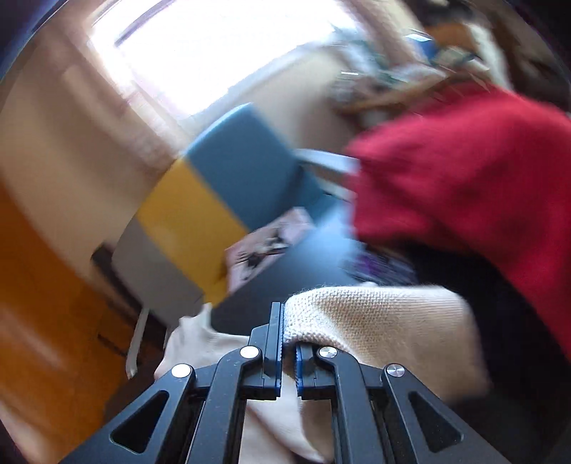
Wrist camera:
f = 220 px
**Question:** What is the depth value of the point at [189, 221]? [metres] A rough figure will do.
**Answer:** Roughly 0.92 metres.

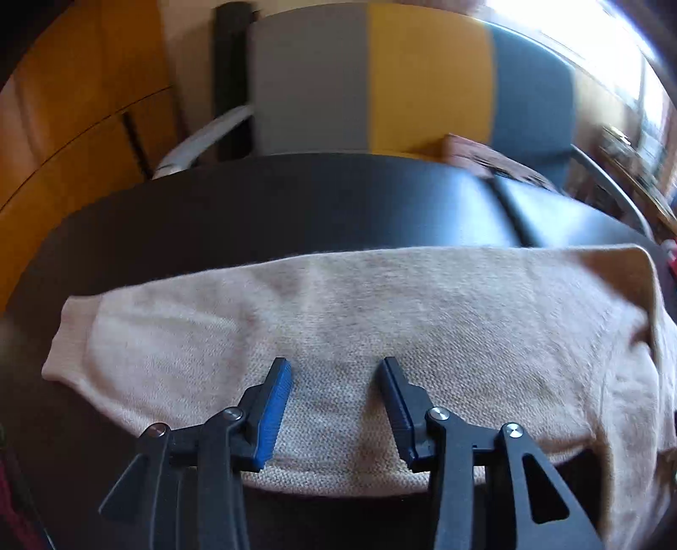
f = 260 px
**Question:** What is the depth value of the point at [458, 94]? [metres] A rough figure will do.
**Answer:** Roughly 0.55 metres.

